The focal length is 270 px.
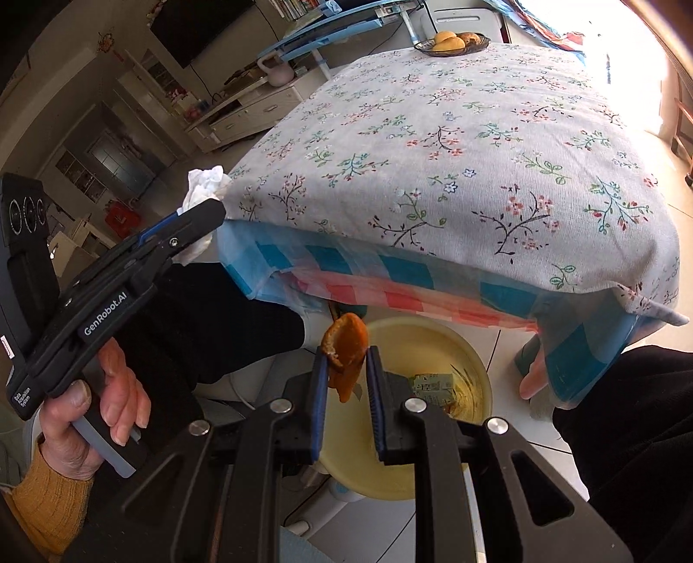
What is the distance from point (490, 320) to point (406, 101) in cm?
28.5

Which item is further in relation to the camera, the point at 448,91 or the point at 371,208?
the point at 448,91

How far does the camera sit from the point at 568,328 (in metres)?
0.166

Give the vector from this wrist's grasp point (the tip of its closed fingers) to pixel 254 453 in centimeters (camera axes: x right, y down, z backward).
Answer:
(-2.4, 0.4, 7.5)

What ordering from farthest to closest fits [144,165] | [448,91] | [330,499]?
1. [144,165]
2. [330,499]
3. [448,91]

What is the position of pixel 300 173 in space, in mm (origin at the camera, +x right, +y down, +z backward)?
(-44, -111, -232)

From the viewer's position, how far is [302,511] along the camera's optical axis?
413 mm

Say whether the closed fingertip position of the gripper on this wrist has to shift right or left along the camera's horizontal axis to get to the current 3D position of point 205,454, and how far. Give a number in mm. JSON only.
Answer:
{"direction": "left", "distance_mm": 38}

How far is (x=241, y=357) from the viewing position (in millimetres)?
397

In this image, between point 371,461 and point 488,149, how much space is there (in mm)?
394

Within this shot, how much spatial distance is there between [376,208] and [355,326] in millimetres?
103

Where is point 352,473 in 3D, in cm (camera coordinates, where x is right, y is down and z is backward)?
(0.7, 21.9, -26.5)

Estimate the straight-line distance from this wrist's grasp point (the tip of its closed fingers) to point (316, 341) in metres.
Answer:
0.412

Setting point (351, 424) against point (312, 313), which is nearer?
point (351, 424)

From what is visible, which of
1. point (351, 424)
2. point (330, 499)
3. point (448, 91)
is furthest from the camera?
point (330, 499)

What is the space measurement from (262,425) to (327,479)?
0.503 m

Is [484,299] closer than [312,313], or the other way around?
[484,299]

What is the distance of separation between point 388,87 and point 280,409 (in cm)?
39.1

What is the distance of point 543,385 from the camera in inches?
9.13

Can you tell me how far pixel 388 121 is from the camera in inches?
9.06

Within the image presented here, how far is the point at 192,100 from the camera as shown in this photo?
6.209 ft

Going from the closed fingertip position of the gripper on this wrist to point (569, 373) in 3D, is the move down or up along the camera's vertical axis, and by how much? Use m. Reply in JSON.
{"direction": "down", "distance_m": 0.032}

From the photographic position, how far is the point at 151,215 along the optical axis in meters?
2.292

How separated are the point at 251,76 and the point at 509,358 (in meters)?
1.930

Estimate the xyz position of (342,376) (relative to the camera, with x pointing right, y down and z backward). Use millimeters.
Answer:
(-2, 37, -110)

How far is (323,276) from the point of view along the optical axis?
40.0cm

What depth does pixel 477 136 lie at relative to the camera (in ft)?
0.540
